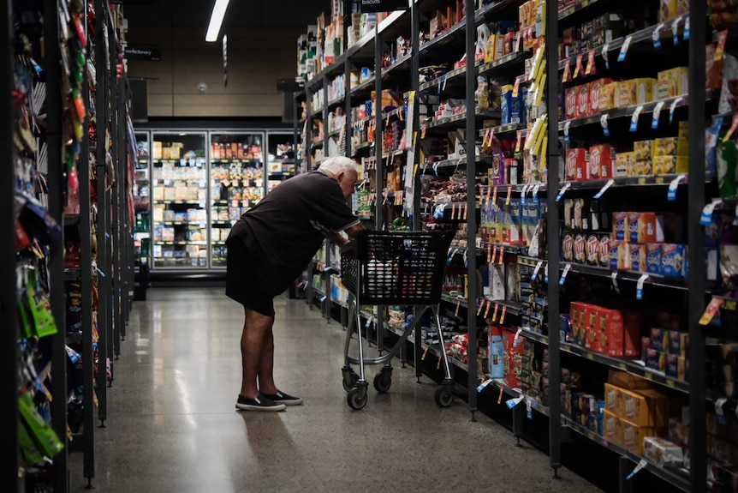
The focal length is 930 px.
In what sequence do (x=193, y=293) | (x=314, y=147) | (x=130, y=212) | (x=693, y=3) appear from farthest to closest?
(x=193, y=293) → (x=314, y=147) → (x=130, y=212) → (x=693, y=3)

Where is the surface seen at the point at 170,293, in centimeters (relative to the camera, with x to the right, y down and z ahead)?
(-313, 74, 1464)

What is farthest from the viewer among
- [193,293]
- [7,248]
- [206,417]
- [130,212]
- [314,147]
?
[193,293]

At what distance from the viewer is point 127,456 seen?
15.8 feet

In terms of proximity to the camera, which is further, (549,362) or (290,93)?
(290,93)

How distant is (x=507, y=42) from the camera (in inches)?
215

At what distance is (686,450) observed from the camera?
376cm

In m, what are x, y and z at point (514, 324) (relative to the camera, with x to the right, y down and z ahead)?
(0.96, 0.52, 6.13)

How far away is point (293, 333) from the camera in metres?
9.73

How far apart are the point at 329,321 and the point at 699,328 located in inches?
297

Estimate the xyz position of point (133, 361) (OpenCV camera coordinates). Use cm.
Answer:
(-201, 98, 792)

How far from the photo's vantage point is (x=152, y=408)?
19.9ft

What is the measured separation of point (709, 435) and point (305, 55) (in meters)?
9.84

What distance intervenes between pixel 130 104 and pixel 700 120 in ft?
32.1

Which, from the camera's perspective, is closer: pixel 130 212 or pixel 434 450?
pixel 434 450

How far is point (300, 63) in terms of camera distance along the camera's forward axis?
12867 millimetres

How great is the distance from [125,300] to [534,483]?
696cm

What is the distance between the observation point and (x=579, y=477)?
442 cm

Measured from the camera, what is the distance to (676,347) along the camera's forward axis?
12.3ft

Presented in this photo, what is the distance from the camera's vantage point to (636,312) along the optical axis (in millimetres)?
4184

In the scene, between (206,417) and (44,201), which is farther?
(206,417)

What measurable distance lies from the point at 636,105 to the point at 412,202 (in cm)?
311

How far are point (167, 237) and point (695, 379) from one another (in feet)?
45.5
